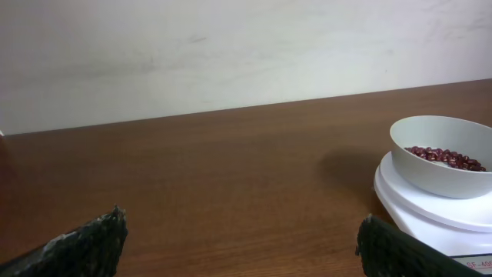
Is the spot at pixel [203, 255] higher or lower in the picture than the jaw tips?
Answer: lower
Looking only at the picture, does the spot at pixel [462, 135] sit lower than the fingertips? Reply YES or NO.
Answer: NO
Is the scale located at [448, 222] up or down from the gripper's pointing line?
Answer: down
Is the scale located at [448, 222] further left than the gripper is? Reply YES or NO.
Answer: NO
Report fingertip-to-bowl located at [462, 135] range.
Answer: approx. 35.0cm
